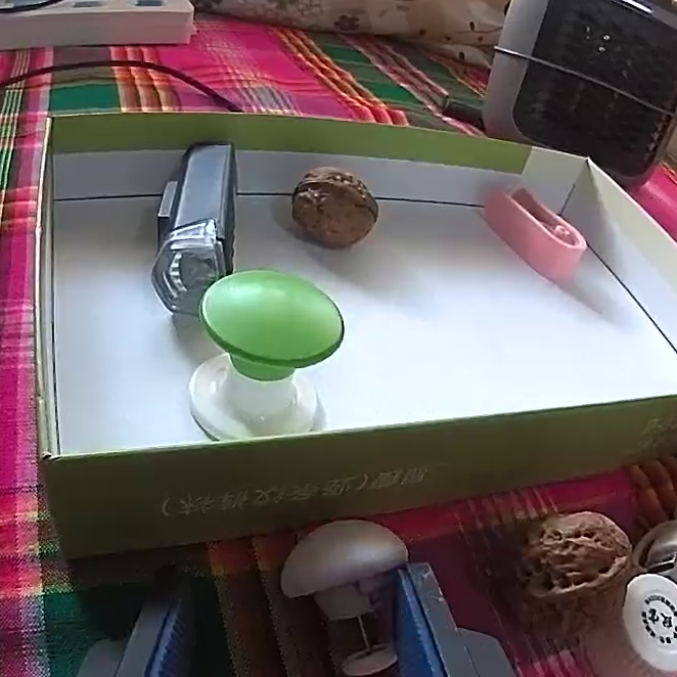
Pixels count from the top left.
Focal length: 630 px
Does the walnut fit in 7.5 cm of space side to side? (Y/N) Y
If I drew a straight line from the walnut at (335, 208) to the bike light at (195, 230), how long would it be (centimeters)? 6.0
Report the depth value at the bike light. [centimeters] 16.5
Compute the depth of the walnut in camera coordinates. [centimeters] 20.4
